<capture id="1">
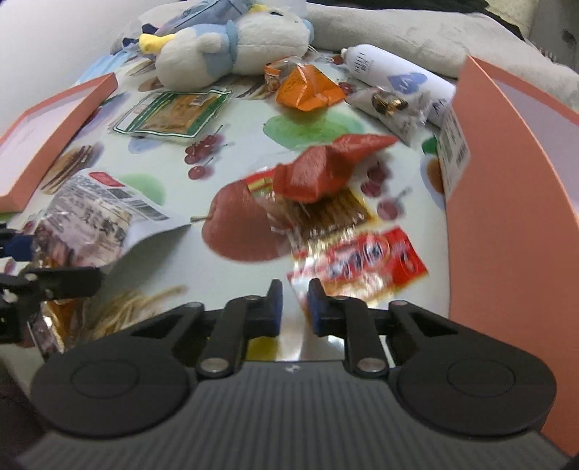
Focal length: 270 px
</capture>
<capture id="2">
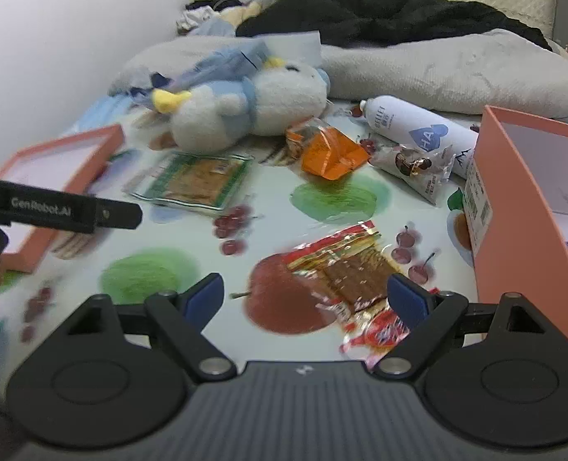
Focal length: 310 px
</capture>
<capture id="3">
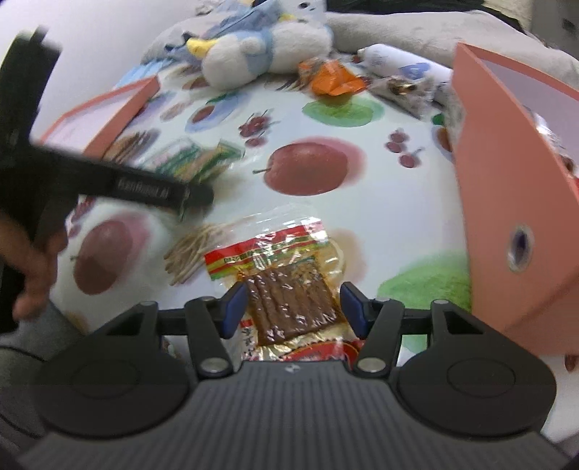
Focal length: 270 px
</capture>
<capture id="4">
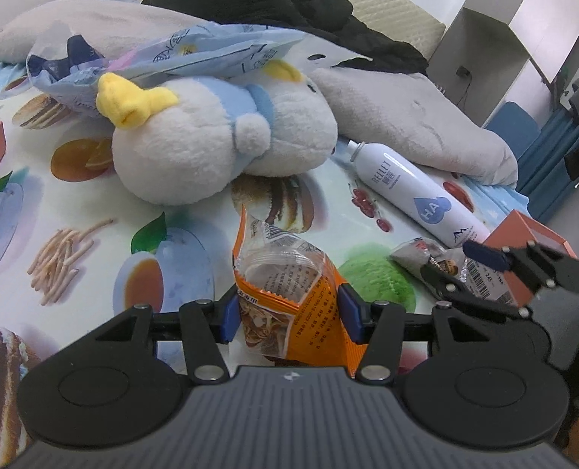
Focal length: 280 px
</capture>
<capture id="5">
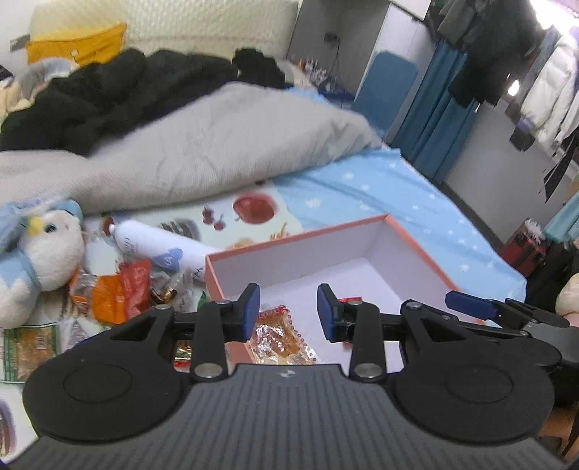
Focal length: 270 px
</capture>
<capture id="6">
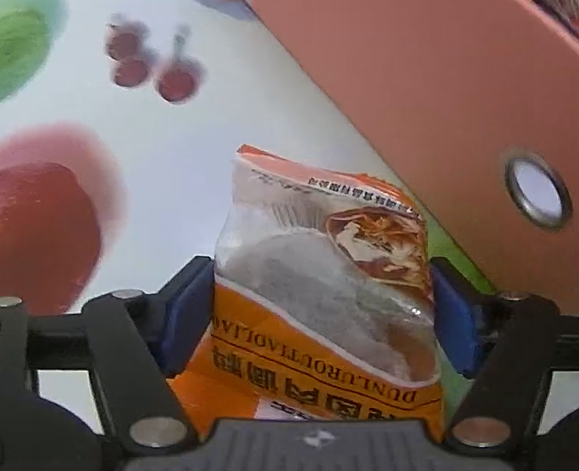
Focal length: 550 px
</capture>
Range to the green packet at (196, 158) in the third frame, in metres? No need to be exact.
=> about 0.23 m
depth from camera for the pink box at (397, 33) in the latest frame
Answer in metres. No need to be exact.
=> about 0.16 m
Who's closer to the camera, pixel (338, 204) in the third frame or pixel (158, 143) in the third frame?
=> pixel (338, 204) in the third frame
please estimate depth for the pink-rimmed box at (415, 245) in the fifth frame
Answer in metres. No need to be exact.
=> about 0.43 m
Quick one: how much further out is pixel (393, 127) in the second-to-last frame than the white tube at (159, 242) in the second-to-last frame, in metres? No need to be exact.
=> about 1.87 m
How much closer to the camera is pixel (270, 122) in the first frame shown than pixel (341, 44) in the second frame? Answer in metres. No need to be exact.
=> 0.25 m
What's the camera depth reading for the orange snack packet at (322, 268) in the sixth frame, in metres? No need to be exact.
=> about 0.14 m
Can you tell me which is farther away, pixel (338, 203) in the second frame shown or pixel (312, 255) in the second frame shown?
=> pixel (338, 203) in the second frame shown
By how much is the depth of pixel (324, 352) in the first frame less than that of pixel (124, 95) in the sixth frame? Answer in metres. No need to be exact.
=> 0.10 m
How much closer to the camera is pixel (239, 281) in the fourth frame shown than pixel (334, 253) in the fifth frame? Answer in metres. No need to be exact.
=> 0.34 m
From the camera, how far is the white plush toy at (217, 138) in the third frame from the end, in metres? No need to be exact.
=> about 0.17 m
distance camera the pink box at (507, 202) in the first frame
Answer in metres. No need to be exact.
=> about 0.11 m
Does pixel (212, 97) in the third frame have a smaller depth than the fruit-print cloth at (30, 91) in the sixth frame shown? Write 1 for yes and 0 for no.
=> 0
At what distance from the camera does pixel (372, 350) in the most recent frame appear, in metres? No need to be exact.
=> about 0.13 m
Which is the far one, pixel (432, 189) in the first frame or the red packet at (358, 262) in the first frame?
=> pixel (432, 189) in the first frame
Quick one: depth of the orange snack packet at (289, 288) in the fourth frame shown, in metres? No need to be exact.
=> about 0.14 m
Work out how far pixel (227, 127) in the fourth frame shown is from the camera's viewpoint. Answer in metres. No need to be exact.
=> about 0.17 m
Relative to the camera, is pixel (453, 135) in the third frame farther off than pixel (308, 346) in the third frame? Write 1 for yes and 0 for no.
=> 1
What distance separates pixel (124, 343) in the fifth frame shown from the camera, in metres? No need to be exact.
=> about 0.06 m
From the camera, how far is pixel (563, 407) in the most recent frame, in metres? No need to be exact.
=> about 0.18 m
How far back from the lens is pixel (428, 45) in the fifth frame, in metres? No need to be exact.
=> about 1.64 m
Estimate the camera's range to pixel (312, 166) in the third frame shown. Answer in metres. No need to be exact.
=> about 0.26 m
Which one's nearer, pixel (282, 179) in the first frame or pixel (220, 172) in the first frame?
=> pixel (282, 179) in the first frame
